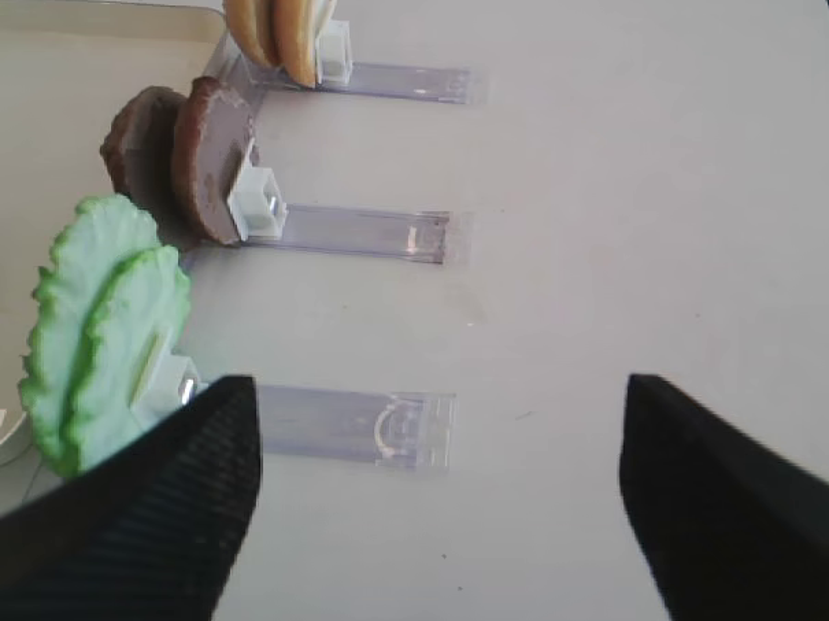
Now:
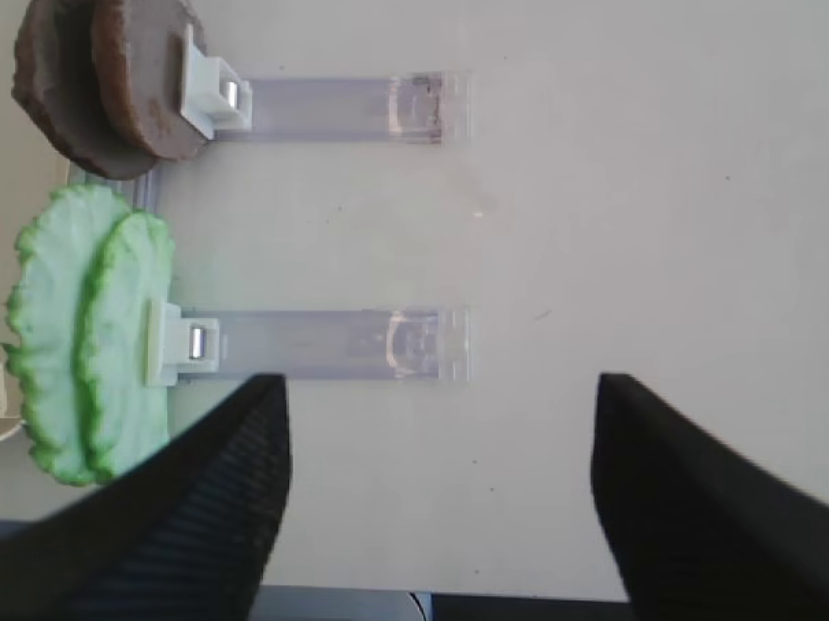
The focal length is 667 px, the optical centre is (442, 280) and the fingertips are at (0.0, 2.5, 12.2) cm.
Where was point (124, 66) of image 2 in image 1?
[197, 137]
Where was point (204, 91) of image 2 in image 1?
[251, 190]
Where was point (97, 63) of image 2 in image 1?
[176, 134]
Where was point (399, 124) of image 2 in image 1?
[413, 245]
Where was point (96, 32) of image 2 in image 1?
[183, 112]
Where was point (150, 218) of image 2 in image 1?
[178, 264]
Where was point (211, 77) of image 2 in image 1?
[259, 182]
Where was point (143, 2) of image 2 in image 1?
[223, 106]
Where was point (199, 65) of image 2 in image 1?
[250, 172]
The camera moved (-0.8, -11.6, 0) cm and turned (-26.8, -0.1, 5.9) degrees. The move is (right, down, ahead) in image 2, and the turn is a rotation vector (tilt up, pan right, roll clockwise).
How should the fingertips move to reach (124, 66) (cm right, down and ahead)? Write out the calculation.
Same point in image 1: (197, 137)
Lens distortion: small
With the camera's turn undone = (197, 137) rotated by (26.8, 0.1, -5.9) degrees = (104, -220)
Shift in y = -220 - 66 = -286 px
Pixels from centre = -220 - 280 = -500 px
Depth = (focal length * move down - pixels from centre * move ahead) / shift = (667 * (-11.6) - (-500) * 0) / (-286) = (-7737.2 - 0) / (-286) = -7737.2 / (-286) = 27.1 cm
Right of the camera ~ -12.8 cm
Down from the camera ~ -8.6 cm
From the fingertips = (right, down, depth) - fingertips = (-12.8, -8.6, 27.1) - (0.0, 2.5, 12.2) = (-12.8, -11.1, 14.9) cm
Between the fingers? no
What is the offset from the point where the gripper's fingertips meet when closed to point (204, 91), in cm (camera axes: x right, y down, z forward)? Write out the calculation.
Same point in image 1: (251, 190)
Lens distortion: small
With the camera's turn undone = (251, 190) rotated by (26.8, 0.1, -5.9) degrees = (187, -151)
Shift in y = -151 - 91 = -242 px
Pixels from centre = -151 - 280 = -431 px
Depth = (focal length * move down - pixels from centre * move ahead) / shift = (667 * (-11.6) - (-431) * 0) / (-242) = (-7737.2 - 0) / (-242) = -7737.2 / (-242) = 32.0 cm
Right of the camera = (x - centre x) * depth / focal length = (204 - 442) * 32.0 / 667 = -11.4 cm
Down from the camera = (y - centre y) * depth / focal length = (91 - 280) * 32.0 / 667 = -9.1 cm
From the fingertips = (right, down, depth) - fingertips = (-11.4, -9.1, 32.0) - (0.0, 2.5, 12.2) = (-11.4, -11.6, 19.8) cm
Between the fingers? no
